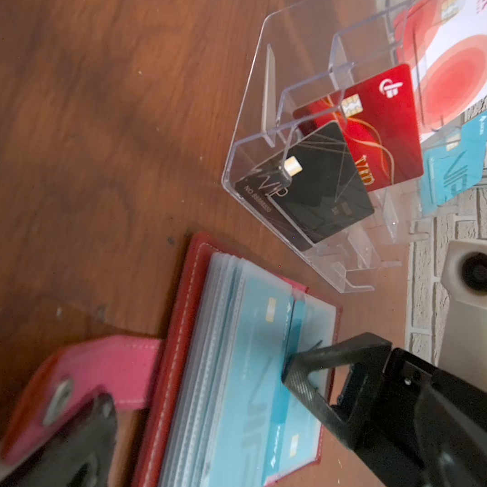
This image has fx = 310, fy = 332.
<question>Would moving the teal card near (454, 168) a bit to the right, as the camera sees it, bring it sideways closer to the sleeve near (240, 373)?</question>
<answer>No.</answer>
<question>If the teal card near (454, 168) and the black VIP card near (315, 189) swapped places, would the teal card near (454, 168) look smaller to the camera afterward?</question>
<answer>No.</answer>
<question>Would a camera move just long enough to touch the teal card near (454, 168) be too short to touch the red card near (383, 132)?</question>
<answer>No.</answer>
<question>For someone standing across from the camera and looking straight back at it, is the black VIP card near (315, 189) to the left or right of the sleeve near (240, 373)?</question>
<answer>Left.</answer>
<question>Right or left: which direction should I push the white-and-red card near (454, 54) to close its gap with the photo's centre line?</question>
<answer>Left.</answer>
<question>If this image were spun half a turn, would the gripper appear left of the red card near (383, 132)?</question>
<answer>No.</answer>
